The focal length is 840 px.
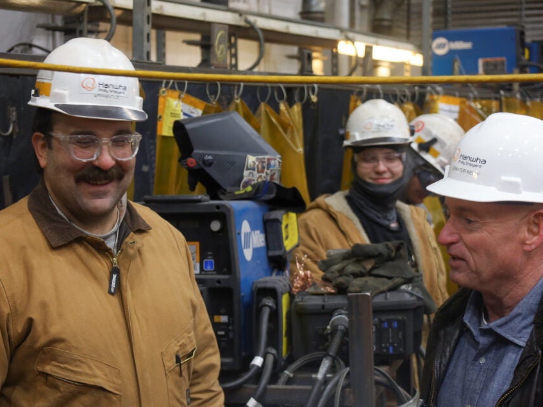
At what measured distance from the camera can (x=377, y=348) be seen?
3109 mm

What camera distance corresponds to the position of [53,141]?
7.66 ft

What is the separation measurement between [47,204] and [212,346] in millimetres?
693

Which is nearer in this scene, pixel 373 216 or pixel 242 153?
pixel 242 153

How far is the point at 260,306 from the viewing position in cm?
303

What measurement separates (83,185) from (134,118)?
0.83 ft

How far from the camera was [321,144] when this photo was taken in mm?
5199

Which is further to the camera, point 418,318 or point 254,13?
point 254,13

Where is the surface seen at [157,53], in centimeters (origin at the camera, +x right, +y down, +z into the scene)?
(-91, -120, 670)

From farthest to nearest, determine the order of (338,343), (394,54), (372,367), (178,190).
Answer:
(394,54)
(178,190)
(338,343)
(372,367)

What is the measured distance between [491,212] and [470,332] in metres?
0.33

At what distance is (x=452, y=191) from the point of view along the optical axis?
2.20 meters

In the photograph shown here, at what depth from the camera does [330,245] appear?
4.07 m

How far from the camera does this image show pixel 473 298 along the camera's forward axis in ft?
7.54

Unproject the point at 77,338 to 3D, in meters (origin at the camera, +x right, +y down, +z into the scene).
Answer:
(-0.48, 0.33, 2.08)

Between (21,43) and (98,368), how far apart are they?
8.37 feet

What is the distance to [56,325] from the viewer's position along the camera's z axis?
205 cm

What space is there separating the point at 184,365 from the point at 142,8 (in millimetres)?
2167

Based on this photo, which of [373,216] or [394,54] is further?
[394,54]

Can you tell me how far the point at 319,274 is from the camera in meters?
3.64

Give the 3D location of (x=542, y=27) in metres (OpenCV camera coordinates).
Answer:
(3.59, -2.34, 11.15)

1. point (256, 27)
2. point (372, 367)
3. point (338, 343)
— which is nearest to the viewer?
point (372, 367)

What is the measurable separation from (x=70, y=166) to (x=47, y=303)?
0.41 meters
